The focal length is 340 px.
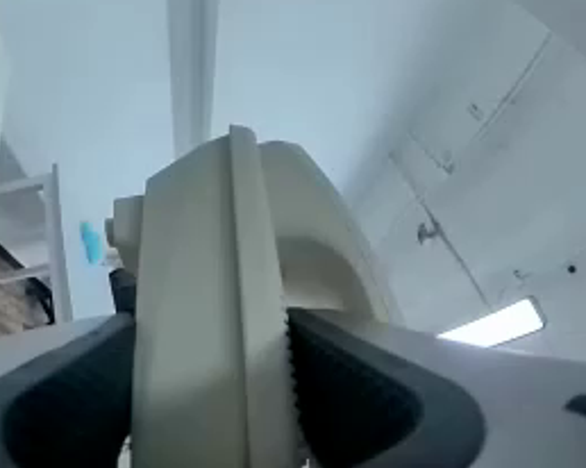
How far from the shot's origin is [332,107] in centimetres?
174.3

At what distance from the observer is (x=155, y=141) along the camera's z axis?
4.978ft

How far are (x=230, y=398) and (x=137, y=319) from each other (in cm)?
3.3

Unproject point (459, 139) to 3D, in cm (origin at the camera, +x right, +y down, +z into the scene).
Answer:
(108.8, -55.5, 213.2)

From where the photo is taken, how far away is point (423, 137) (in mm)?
2343

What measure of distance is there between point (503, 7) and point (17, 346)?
90.82 inches

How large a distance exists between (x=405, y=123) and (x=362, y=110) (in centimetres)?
55.8

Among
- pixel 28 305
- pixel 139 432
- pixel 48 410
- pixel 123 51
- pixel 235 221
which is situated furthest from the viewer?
pixel 28 305

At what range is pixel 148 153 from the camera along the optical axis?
5.129 feet

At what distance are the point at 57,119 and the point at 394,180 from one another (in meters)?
2.372

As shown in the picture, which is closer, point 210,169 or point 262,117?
point 210,169

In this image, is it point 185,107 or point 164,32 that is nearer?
point 164,32

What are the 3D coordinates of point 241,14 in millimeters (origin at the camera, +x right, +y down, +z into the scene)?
(-145, -730, 987)

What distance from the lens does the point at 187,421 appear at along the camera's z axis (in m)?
0.080

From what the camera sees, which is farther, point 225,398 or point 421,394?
point 225,398

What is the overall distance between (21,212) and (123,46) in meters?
1.123

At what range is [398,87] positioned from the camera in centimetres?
187.3

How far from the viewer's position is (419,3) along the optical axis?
1348mm

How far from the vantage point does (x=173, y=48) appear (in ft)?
3.674

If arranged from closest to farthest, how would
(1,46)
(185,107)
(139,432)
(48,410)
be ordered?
(48,410), (139,432), (1,46), (185,107)

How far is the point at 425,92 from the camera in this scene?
6.783 ft

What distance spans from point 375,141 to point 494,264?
1177 mm

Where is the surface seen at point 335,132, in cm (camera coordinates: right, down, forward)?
(25.8, -57.5, 196.1)
